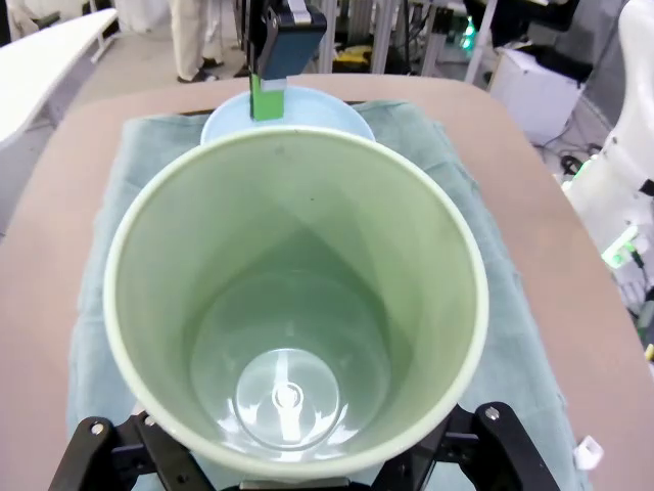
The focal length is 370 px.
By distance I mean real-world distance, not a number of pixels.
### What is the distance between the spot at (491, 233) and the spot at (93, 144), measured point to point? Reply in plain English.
I'd say 41.4 cm.

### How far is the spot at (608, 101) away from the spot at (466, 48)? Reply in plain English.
They're about 130.2 cm apart.

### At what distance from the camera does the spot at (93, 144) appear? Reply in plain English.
The depth is 35.3 cm.

